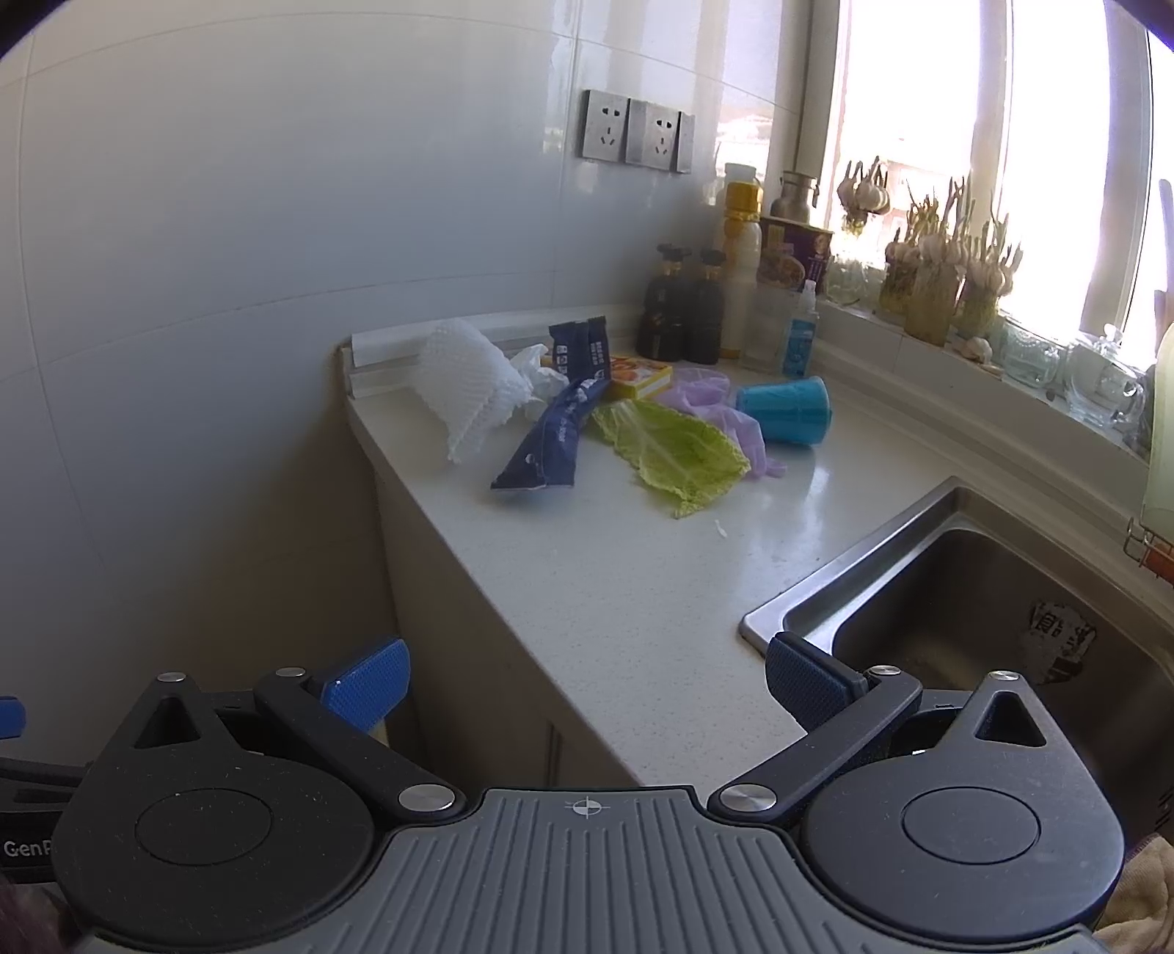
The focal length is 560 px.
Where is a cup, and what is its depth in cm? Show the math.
Location: (792, 412)
Endpoints: (780, 383), (788, 442)
Apparent span = √((788 - 780)² + (442 - 383)²) = 60 px
Real span ≈ 5.6 cm
Depth = focal length × real span / apparent span = 560 × 5.6 / 60 = 52.3 cm
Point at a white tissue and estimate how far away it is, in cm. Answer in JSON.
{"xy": [467, 379], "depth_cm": 45.1}
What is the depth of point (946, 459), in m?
0.541
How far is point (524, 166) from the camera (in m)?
0.514
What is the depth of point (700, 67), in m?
0.547
